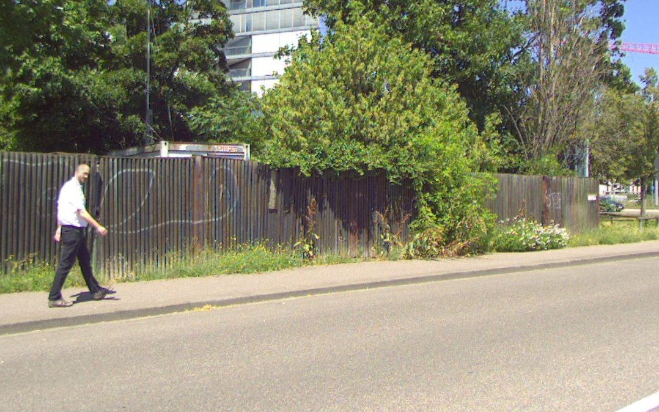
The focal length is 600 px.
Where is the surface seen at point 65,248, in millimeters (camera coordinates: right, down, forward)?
(-3422, 530, 7535)

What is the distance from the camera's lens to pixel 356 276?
10.3 metres

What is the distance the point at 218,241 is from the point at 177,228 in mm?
876

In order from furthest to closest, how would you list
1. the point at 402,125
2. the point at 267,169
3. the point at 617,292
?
the point at 402,125, the point at 267,169, the point at 617,292

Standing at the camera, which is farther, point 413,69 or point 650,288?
point 413,69

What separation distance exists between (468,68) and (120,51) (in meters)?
15.8

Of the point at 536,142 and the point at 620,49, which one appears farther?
the point at 620,49

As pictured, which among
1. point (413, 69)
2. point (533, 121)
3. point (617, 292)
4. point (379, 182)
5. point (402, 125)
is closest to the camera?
point (617, 292)

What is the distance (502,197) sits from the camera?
58.1 feet

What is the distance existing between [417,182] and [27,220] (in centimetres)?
929

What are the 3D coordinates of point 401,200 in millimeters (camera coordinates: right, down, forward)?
(1718, -127, 14792)

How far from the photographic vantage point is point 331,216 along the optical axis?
13.2 metres

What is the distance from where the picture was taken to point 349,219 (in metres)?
13.6

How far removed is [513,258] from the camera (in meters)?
13.6

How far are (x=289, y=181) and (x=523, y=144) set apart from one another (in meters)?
12.2

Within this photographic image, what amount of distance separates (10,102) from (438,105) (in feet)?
63.9

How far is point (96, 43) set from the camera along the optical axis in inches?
1106

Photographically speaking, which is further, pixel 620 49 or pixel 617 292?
pixel 620 49

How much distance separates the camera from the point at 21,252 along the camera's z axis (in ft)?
28.9

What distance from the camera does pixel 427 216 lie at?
49.1ft

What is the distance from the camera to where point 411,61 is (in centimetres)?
1781

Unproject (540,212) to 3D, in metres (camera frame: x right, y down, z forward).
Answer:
(6.34, 0.16, 18.94)

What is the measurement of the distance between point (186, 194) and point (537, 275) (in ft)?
21.5
